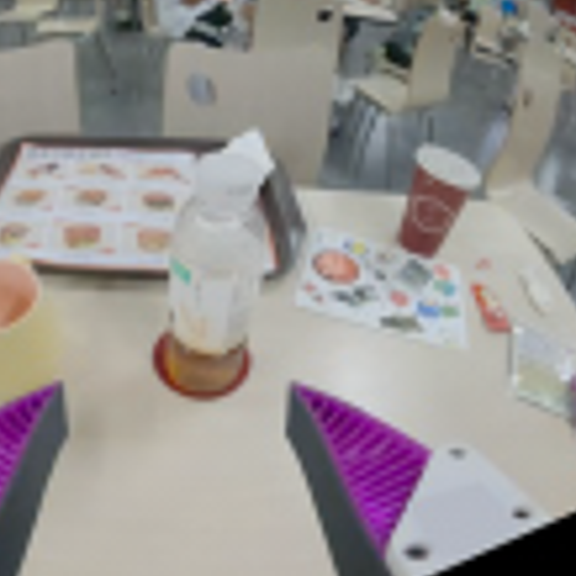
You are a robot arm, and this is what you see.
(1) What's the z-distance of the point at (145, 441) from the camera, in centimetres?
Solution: 35.1
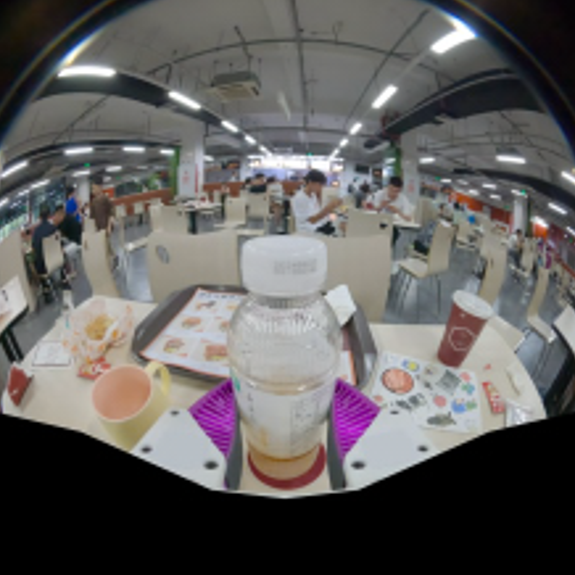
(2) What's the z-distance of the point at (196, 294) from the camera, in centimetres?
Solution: 55.5
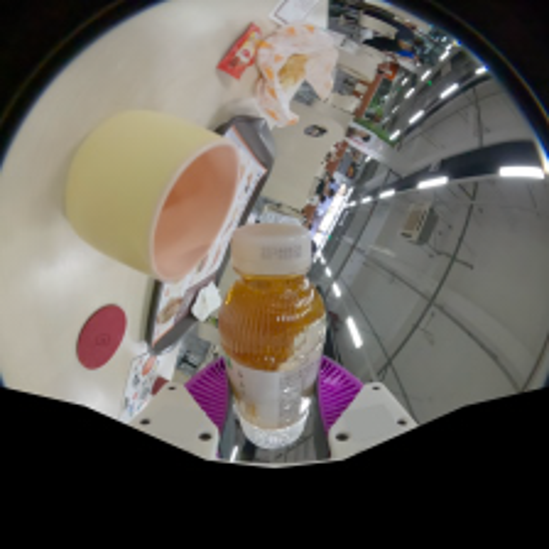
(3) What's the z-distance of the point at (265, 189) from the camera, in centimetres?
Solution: 63.7
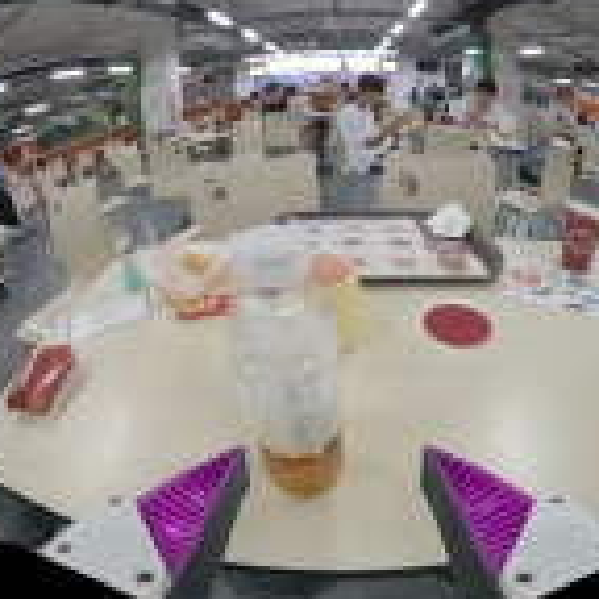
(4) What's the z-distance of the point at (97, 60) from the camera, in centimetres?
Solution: 542.1
